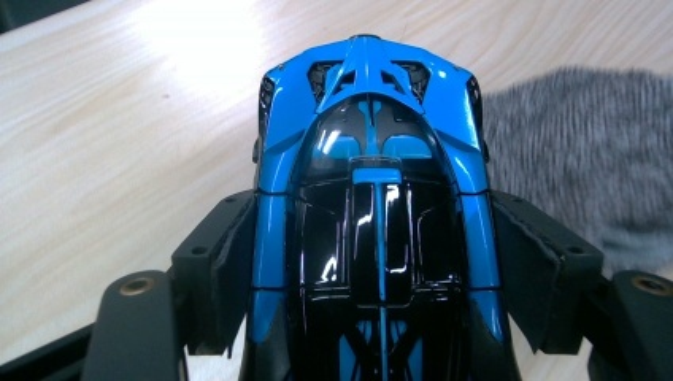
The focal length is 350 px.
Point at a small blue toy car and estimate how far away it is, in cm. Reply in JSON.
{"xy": [376, 307], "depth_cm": 7.5}
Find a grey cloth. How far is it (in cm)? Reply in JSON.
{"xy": [578, 124], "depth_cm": 22.4}
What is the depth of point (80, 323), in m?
0.16
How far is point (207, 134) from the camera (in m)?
0.21
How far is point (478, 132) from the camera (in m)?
0.09
